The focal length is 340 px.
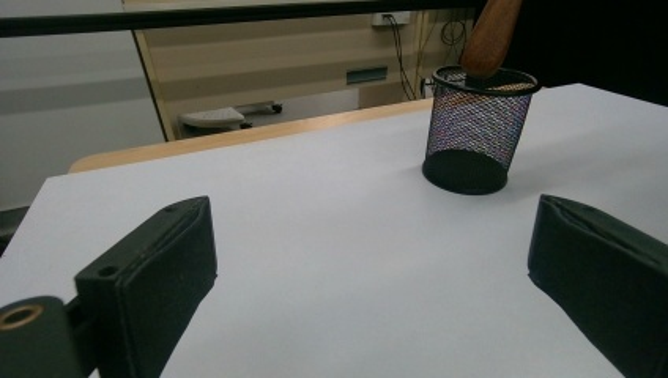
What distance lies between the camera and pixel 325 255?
0.252 metres

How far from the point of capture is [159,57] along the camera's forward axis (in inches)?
48.45

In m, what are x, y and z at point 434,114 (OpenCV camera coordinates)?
(0.092, -0.070, 0.316)

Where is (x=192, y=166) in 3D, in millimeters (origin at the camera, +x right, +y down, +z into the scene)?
(-154, -25, 372)

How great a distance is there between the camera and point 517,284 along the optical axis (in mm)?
226

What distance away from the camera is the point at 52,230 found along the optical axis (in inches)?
11.10

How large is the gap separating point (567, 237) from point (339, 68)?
1562 mm

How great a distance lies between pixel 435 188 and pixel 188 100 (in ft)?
4.188

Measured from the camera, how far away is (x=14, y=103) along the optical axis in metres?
1.094

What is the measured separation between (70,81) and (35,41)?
131 mm

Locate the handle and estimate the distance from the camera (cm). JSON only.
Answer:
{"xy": [490, 37], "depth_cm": 26.7}

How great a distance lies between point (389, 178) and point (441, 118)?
0.250 feet

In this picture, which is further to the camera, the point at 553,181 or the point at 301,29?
the point at 301,29

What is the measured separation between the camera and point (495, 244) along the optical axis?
259 mm

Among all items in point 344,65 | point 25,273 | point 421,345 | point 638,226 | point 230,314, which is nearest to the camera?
point 421,345

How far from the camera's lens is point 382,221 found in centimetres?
28.6

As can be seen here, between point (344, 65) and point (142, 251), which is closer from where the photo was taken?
point (142, 251)

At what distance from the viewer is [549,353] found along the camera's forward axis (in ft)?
0.607
